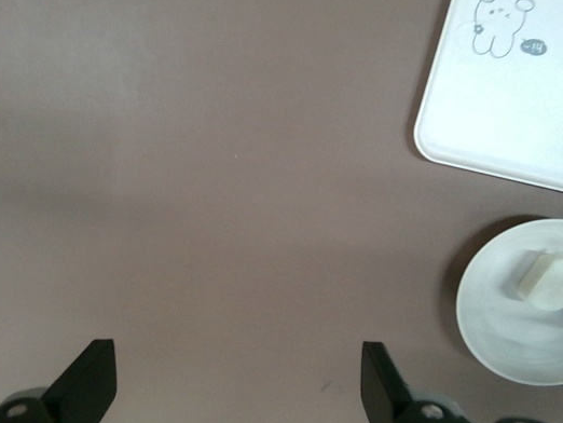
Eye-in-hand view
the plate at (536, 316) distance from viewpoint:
20.2 in
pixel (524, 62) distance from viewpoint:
18.0 in
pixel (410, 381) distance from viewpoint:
21.3 in
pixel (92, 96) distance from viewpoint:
17.8 in
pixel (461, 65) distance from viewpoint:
17.9 in
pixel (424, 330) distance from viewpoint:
20.7 in
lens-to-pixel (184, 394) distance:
21.1 in
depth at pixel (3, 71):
17.4 in
